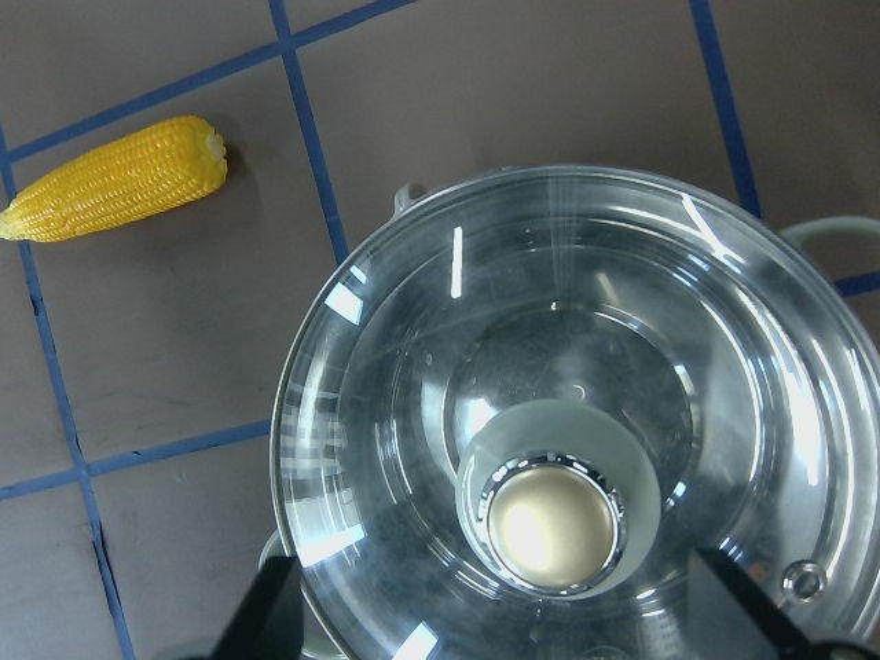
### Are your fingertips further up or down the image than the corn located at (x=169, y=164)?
down

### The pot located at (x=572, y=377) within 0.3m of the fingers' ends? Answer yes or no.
yes

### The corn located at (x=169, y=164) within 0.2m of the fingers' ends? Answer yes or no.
no

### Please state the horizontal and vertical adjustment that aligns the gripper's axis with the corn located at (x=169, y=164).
left by 0.178m and up by 0.137m

